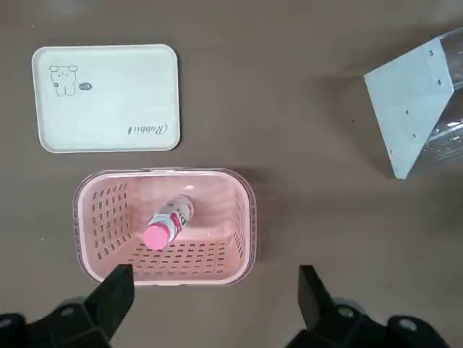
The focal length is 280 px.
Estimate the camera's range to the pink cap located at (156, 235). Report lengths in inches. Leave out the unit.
17.0
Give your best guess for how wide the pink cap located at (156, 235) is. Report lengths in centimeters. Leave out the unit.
4.2
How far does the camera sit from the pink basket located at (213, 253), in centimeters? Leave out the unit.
57.5
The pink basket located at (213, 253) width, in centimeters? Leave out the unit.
19.8
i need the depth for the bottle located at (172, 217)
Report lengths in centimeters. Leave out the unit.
47.9
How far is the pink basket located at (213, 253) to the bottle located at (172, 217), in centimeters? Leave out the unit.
14.4
